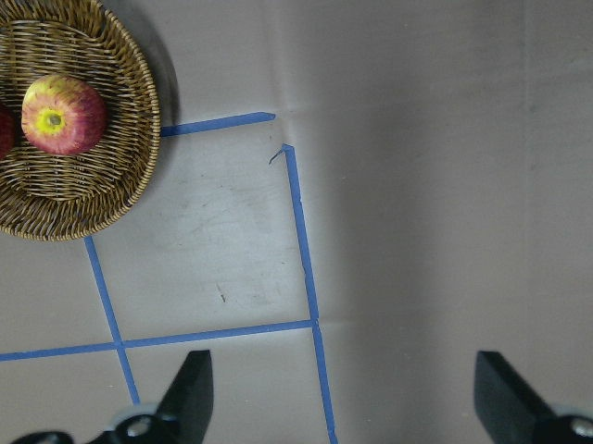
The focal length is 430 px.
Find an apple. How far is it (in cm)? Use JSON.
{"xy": [65, 111], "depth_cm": 37.8}
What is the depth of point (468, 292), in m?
0.486
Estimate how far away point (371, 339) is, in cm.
50.6
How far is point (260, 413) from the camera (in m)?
0.544
